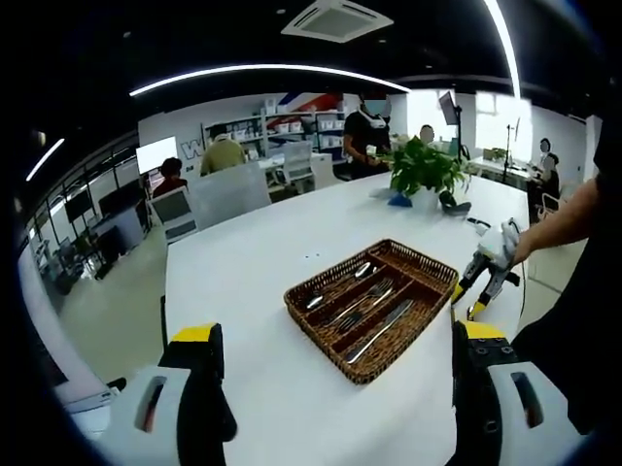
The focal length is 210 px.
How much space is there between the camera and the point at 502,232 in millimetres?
274

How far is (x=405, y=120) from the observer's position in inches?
186.29

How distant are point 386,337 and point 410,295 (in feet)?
0.420

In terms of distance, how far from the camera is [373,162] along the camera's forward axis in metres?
1.615

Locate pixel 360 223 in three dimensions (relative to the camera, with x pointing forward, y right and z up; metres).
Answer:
(0.807, 0.119, 0.062)

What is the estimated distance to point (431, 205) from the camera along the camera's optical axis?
851 mm

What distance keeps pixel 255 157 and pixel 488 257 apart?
17.662 ft

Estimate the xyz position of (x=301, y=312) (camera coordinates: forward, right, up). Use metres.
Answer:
(0.432, -0.062, -0.161)

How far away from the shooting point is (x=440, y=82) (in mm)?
3484

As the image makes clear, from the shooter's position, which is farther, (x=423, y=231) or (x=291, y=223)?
(x=291, y=223)

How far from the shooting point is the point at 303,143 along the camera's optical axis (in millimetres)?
2613

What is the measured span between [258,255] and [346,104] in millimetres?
6055

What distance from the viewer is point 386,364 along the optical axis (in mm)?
290

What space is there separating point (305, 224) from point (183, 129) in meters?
4.931

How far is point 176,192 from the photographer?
152.6cm

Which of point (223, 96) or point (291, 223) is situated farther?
point (223, 96)

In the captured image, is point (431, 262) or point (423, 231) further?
point (423, 231)

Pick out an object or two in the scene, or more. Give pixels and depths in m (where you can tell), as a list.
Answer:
- knife (387,324): 0.383 m
- potted plant (425,164): 0.713 m
- brown wicker tray (428,282)
